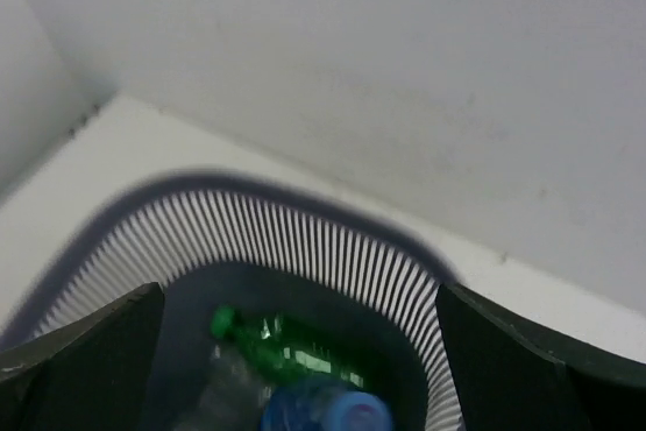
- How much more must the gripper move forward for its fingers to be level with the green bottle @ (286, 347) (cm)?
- The green bottle @ (286, 347): 11 cm.
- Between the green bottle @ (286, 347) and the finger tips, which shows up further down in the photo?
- In the photo, the green bottle @ (286, 347) appears further down.
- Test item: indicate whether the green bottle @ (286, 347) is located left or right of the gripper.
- Left.
